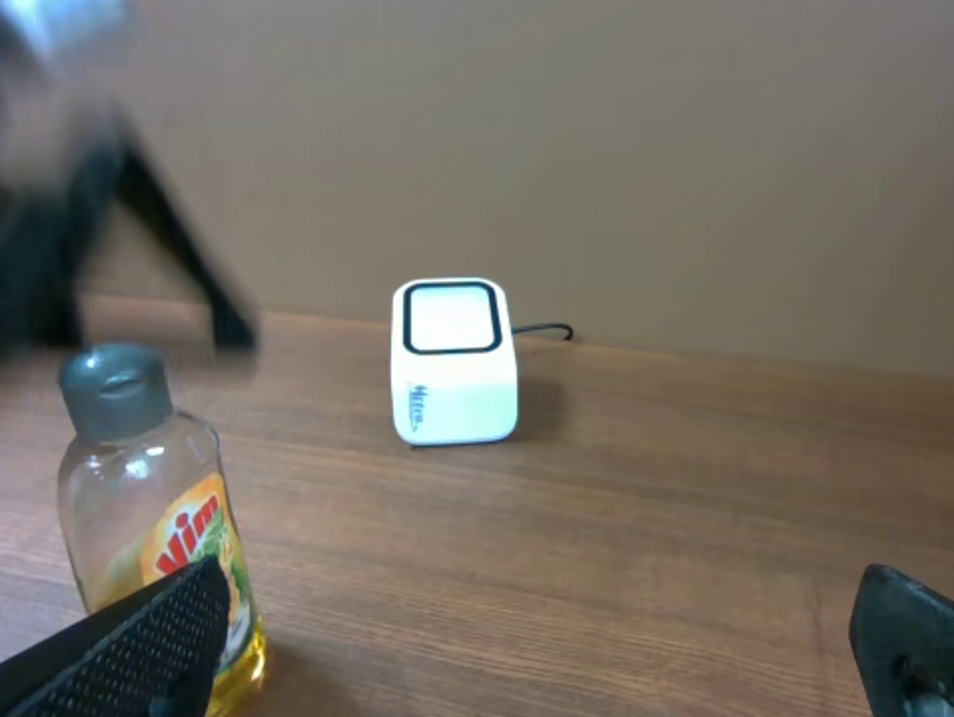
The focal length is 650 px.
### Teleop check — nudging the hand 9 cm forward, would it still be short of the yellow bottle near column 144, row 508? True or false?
true

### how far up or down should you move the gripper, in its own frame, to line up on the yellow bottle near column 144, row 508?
down: 0.073 m

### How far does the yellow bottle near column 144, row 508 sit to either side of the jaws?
left: 0.142 m

